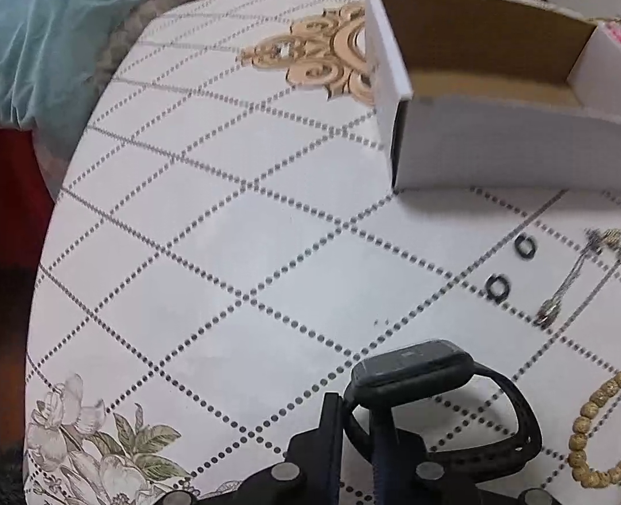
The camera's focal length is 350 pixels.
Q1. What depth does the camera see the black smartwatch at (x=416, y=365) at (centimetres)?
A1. 10.5 centimetres or so.

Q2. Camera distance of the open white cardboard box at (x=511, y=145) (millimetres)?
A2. Roughly 154 millimetres.

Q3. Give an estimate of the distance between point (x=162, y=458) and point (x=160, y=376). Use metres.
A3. Looks like 0.044 metres.

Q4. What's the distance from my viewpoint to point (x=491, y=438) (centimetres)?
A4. Approximately 13.3 centimetres.

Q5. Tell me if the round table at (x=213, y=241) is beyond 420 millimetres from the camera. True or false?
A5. False

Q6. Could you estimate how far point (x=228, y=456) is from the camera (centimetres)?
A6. I'd say 14.7 centimetres.

